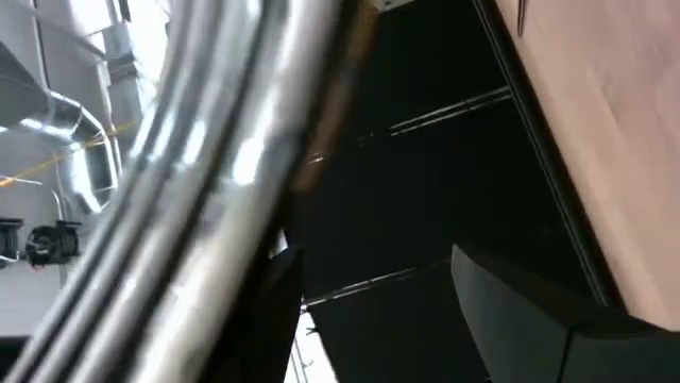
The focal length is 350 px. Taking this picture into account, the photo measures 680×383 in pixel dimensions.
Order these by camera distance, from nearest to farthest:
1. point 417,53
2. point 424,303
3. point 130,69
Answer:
point 424,303 < point 417,53 < point 130,69

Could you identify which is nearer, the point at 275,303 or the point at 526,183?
the point at 275,303

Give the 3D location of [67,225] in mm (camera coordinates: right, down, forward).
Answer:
(-1670, 183, 2063)

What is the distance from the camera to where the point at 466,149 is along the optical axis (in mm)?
2065

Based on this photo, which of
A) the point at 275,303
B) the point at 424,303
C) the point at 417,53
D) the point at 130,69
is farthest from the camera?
the point at 130,69

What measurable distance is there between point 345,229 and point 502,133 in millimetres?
1102

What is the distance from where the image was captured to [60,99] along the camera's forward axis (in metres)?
1.977

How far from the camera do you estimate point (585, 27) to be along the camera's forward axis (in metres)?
0.322

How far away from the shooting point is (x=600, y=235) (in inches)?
15.83

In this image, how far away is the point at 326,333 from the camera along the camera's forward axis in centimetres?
203.4

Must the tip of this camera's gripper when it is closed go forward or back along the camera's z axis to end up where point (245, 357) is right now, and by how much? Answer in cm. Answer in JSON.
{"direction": "back", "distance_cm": 4.7}

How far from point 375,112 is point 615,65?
6.316 ft

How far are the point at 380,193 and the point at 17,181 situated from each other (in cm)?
216.7

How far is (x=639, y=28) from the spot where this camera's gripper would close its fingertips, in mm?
311

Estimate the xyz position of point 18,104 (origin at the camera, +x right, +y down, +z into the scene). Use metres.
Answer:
(-1.629, -0.452, 1.712)

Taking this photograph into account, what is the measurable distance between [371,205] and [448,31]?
125.8 centimetres

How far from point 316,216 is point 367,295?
0.559m

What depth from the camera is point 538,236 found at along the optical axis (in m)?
1.923

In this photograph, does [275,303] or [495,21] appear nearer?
[275,303]

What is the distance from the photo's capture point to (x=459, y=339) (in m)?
1.898

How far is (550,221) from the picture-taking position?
1932mm

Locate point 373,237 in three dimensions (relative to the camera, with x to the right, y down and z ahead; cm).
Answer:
(18.3, 25.5, 205.3)

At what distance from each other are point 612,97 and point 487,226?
177.2cm

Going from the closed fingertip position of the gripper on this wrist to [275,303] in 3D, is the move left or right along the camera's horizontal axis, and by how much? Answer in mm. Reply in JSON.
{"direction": "left", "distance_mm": 25}

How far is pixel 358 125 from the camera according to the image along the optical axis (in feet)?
7.164

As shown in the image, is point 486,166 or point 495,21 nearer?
point 495,21

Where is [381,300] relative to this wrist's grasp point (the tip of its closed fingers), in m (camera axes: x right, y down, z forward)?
(0.218, 0.594, 1.887)
